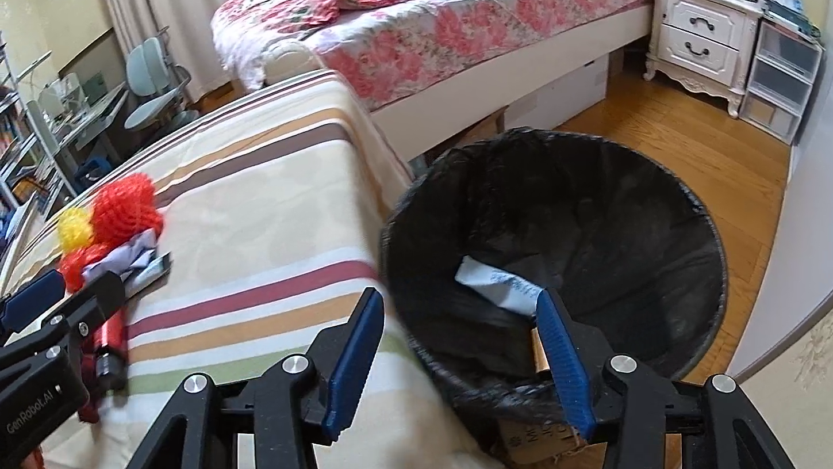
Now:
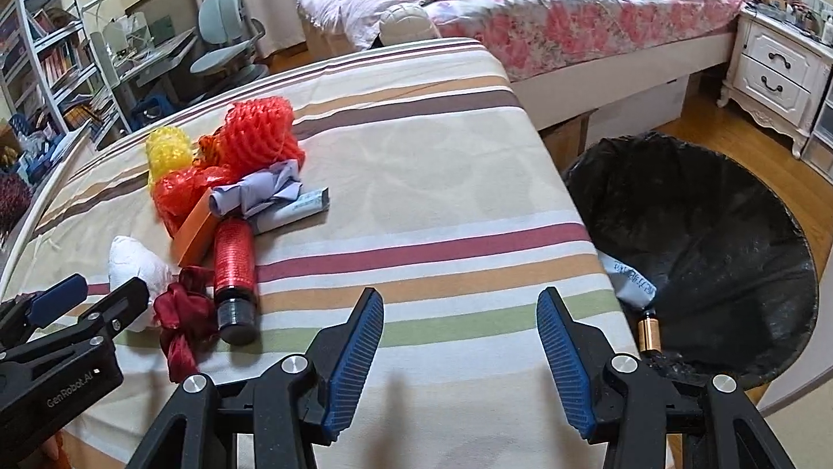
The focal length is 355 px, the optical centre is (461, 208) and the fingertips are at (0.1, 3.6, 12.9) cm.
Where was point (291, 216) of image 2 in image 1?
[144, 281]
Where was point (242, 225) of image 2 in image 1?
[115, 293]
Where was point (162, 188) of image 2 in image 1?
[63, 268]
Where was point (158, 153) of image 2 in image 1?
[63, 235]
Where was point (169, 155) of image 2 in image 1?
[70, 236]
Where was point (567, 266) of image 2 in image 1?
[334, 308]
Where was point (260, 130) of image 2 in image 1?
[114, 211]
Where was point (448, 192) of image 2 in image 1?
[252, 244]
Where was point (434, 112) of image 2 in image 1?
[264, 161]
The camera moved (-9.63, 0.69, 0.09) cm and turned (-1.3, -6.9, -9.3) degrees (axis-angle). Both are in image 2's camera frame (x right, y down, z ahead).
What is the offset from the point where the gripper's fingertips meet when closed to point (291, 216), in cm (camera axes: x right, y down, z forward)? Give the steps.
In image 1: (144, 281)
Lens distortion: too large to triangulate
Depth by eye ≈ 18.3 cm
Right of the camera ≈ -9.5 cm
Down from the camera ≈ 0.4 cm
From the fingertips = (right, down, depth) − fingertips = (-9.5, 0.4, 18.3) − (0.1, 3.6, 12.9) = (-9.6, -3.2, 5.4) cm
Between the fingers? no
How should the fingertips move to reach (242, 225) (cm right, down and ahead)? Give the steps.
In image 1: (115, 293)
Lens distortion: too large to triangulate
Depth by eye ≈ 16.7 cm
Right of the camera ≈ -12.0 cm
Down from the camera ≈ 0.9 cm
From the fingertips = (right, down, depth) − fingertips = (-12.0, 0.9, 16.7) − (0.1, 3.6, 12.9) = (-12.1, -2.7, 3.8) cm
Between the fingers? no
